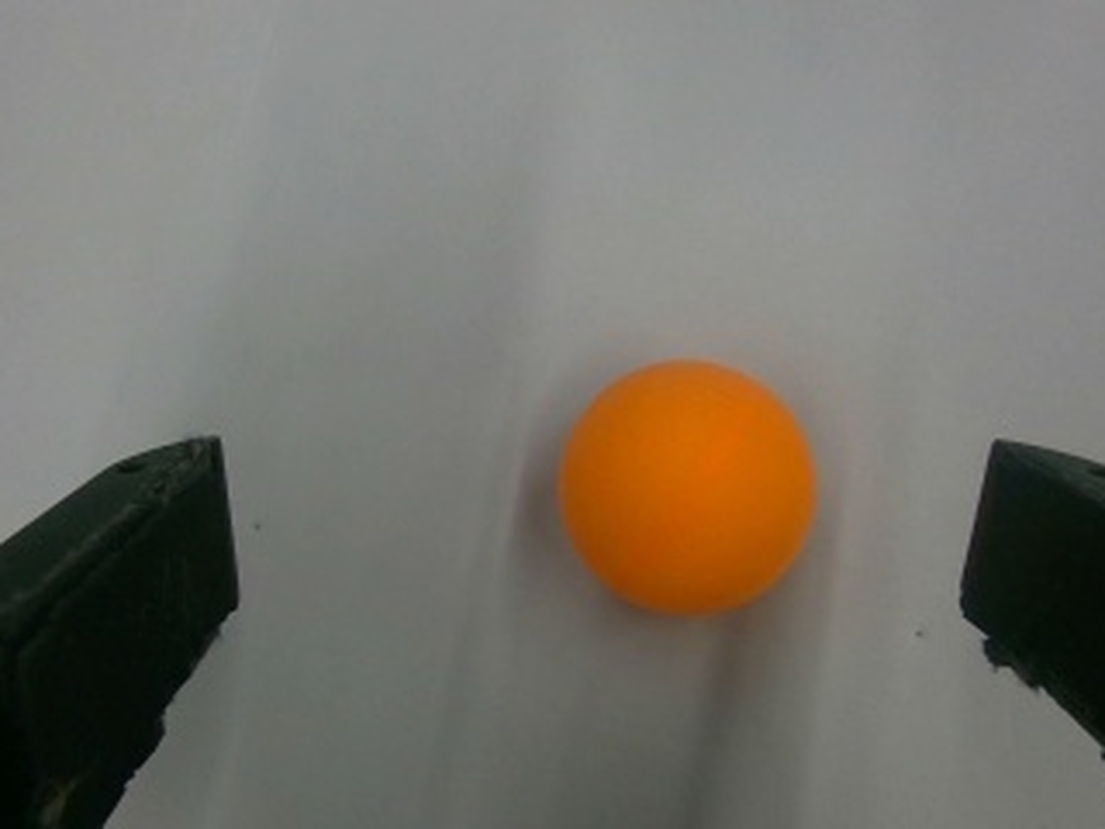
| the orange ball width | 3.8cm. |
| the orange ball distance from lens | 10.6cm. |
